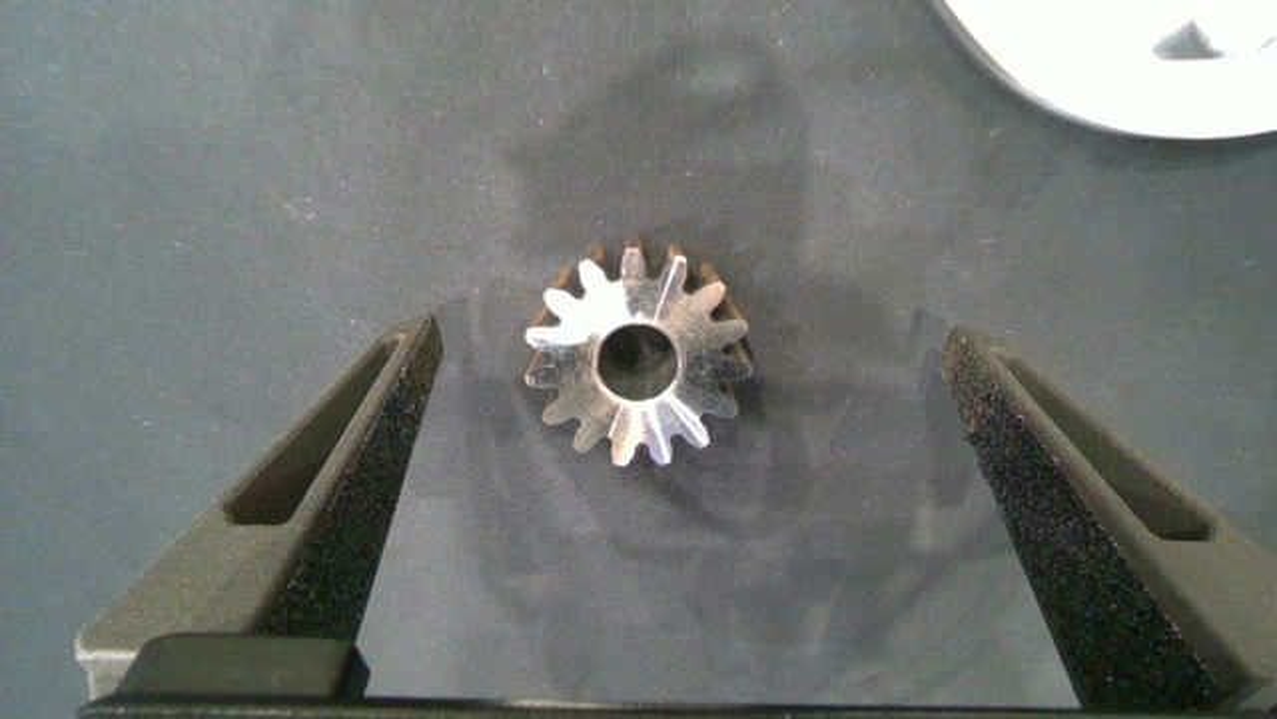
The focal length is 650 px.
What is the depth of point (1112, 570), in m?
0.076
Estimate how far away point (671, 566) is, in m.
0.164
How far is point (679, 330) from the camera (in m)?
0.120
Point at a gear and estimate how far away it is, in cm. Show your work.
Location: (641, 358)
Edge pixels: (578, 418), (715, 273)
Size in the image = √((715 - 578)² + (418 - 273)²) = 199 px
Physical size ≈ 3.8 cm
Distance = focal length × physical size / size in the image = 650 × 3.8 / 199 = 12.4 cm
